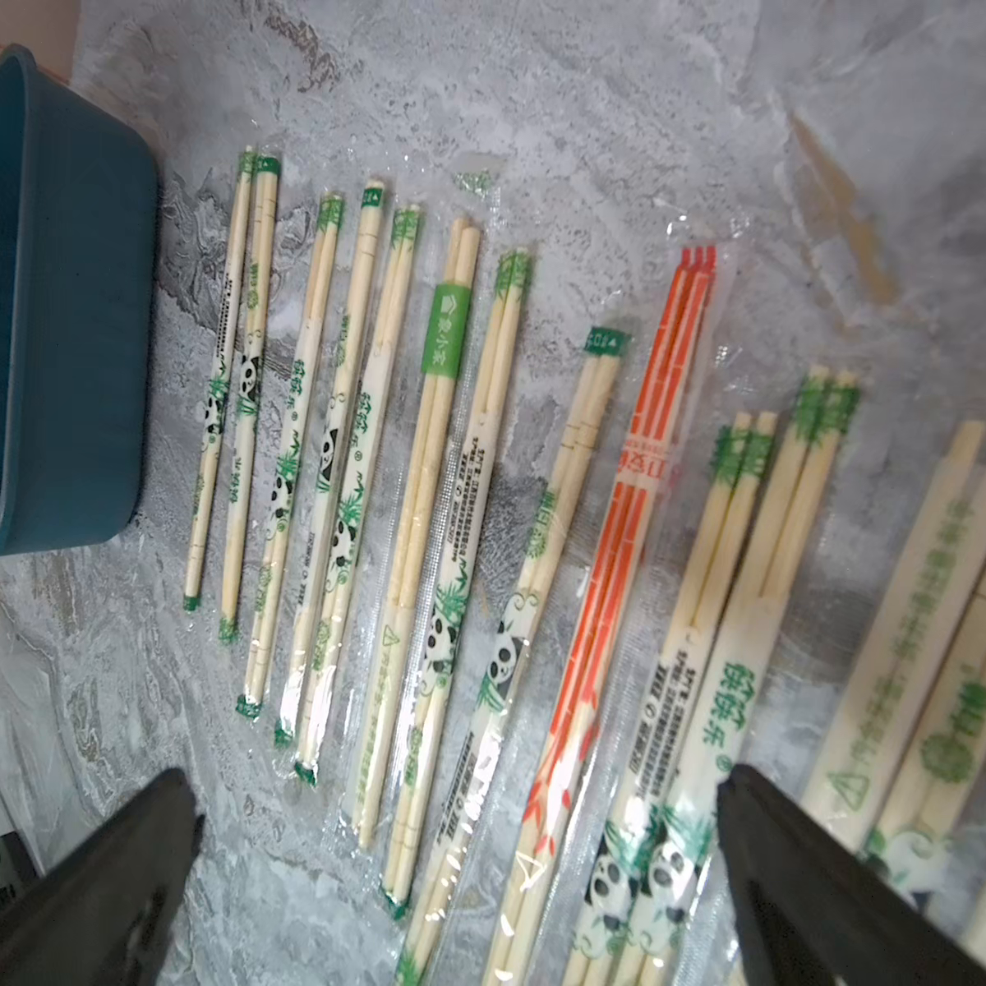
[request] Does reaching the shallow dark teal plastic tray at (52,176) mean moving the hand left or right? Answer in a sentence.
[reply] The shallow dark teal plastic tray at (52,176) is positioned to the gripper's left.
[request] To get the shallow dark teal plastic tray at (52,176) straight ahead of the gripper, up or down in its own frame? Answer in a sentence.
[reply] In gripper coordinates, the vertical direction toward the shallow dark teal plastic tray at (52,176) is up.
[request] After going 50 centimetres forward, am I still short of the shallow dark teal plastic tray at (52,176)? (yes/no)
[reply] no
